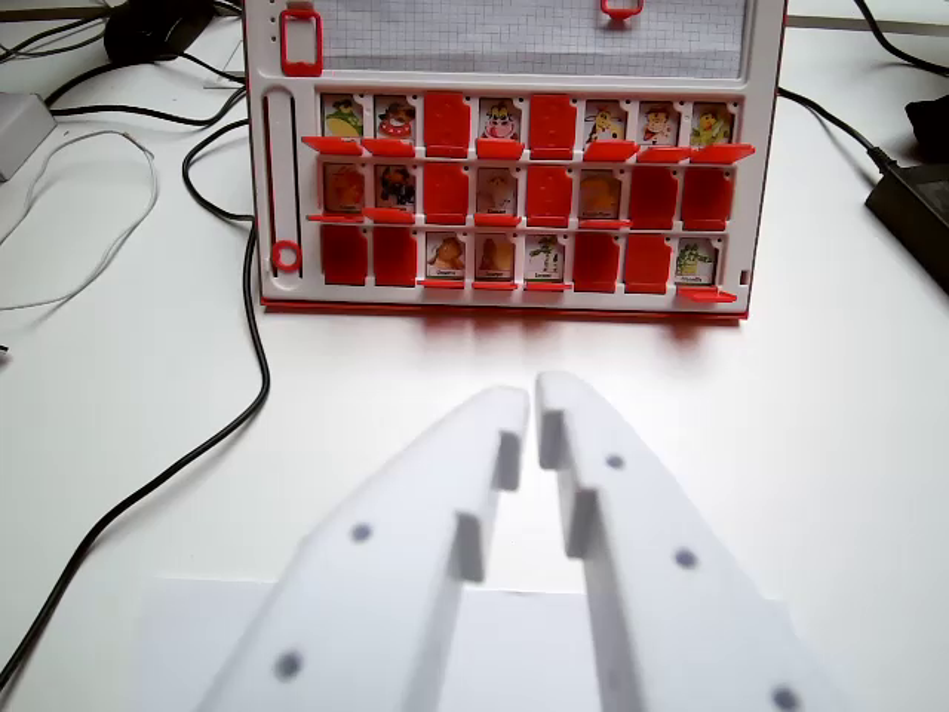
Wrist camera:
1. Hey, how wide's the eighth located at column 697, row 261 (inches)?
1.0
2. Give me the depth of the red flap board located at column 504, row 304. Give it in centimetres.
32.8
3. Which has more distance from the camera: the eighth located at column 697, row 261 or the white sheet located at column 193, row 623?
eighth
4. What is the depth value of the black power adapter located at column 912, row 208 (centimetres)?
35.8
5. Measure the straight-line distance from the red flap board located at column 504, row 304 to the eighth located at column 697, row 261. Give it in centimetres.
12.4
